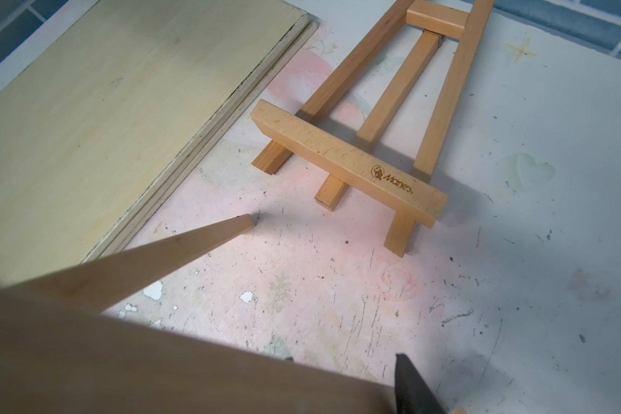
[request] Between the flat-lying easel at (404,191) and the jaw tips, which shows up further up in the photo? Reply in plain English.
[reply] The flat-lying easel at (404,191) is further up in the photo.
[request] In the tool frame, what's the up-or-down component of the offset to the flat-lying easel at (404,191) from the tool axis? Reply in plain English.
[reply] Offset is 1.0in up.
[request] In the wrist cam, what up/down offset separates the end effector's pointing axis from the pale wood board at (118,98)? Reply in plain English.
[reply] Target offset 3.3in up.
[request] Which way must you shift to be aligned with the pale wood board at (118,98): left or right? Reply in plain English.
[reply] Left!
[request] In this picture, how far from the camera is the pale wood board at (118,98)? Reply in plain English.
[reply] 12.4in.
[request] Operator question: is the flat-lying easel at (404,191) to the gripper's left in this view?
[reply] No.
